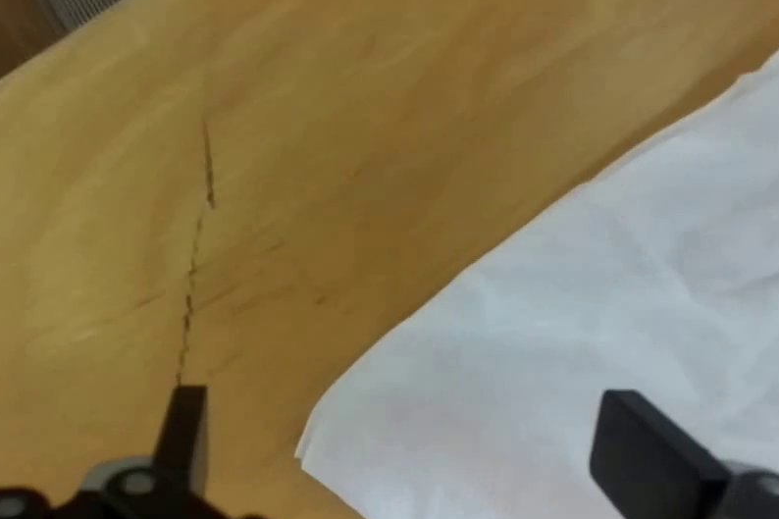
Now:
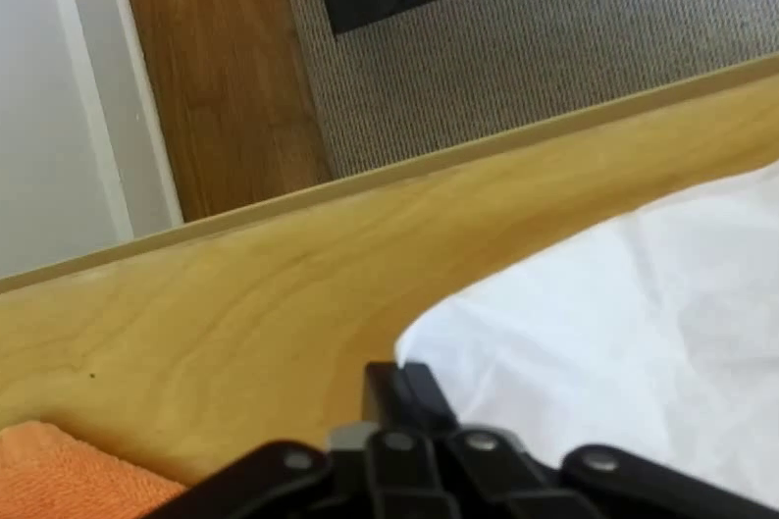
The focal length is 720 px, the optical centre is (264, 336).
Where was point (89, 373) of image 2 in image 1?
out of view
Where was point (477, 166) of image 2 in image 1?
[17, 77]
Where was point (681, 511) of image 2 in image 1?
on the gripper
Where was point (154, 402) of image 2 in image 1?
out of view
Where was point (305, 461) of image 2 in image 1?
on the gripper
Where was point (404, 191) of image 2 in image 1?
out of view
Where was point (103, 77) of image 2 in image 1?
out of view
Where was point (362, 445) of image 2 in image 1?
on the gripper
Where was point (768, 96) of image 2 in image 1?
out of view
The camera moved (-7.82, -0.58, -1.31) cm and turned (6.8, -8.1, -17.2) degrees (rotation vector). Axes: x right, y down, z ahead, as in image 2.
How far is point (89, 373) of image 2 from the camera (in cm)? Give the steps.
Same point in image 1: out of view, so can't triangulate
Estimated depth ≈ 24.0 cm
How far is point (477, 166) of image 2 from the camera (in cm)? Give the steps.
Same point in image 1: (17, 77)
Lens distortion: small
Without the rotation = (17, 77) rotated by (-6.8, 8.1, 17.2) degrees = (200, 133)
Parallax in x = 200 - 477 = -277 px
Pixels from centre = 200 - 264 = -64 px
Depth = (focal length * move right - pixels from centre * move ahead) / parallax = (720 * (-7.82) - (-64) * (-1.31)) / (-277) = (-5630.4 - 83.84) / (-277) = -5714.24 / (-277) = 20.6 cm
